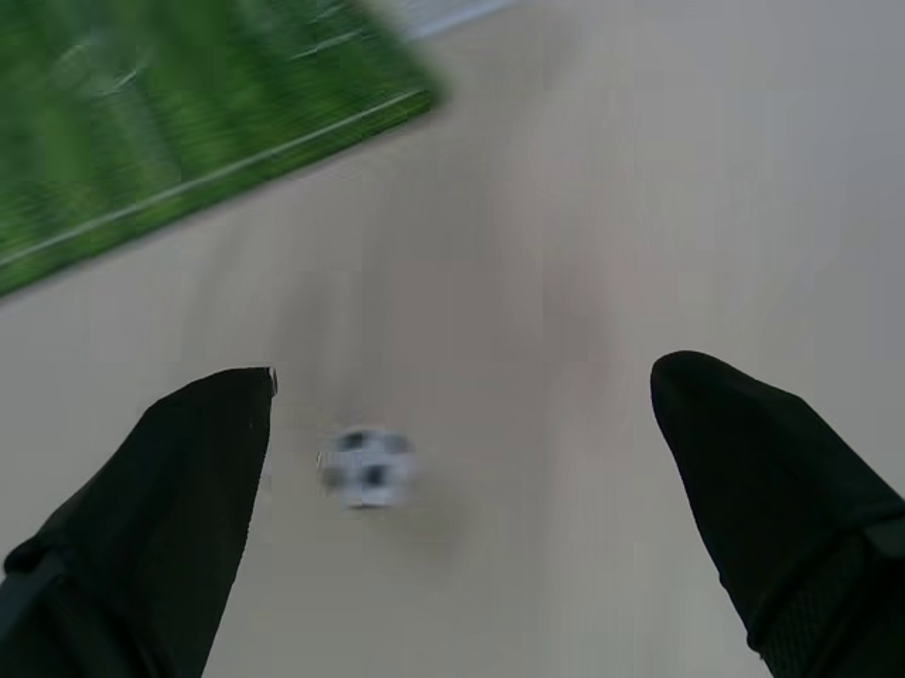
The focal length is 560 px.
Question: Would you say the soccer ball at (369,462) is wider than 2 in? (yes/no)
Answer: No

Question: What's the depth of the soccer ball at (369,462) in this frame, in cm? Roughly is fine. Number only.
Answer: 15

